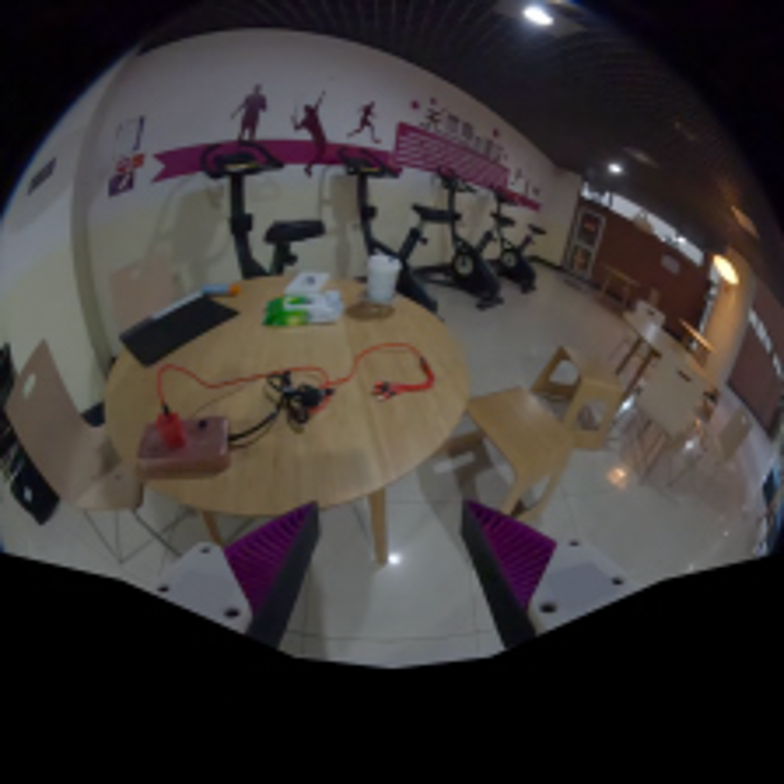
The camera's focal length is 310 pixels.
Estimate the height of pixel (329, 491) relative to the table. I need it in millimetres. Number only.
0
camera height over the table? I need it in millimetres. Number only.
365
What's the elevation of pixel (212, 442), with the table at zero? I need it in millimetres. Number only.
31
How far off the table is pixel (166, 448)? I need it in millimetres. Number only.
32
